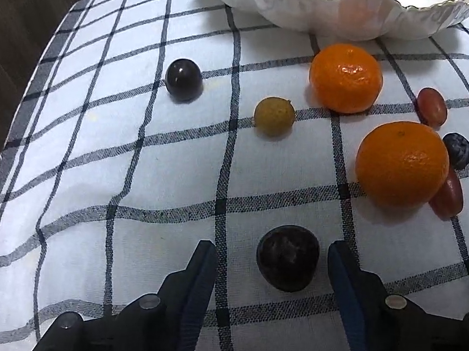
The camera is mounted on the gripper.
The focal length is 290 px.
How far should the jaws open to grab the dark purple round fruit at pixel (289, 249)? 2.5 centimetres
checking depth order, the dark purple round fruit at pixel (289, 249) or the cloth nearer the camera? the dark purple round fruit
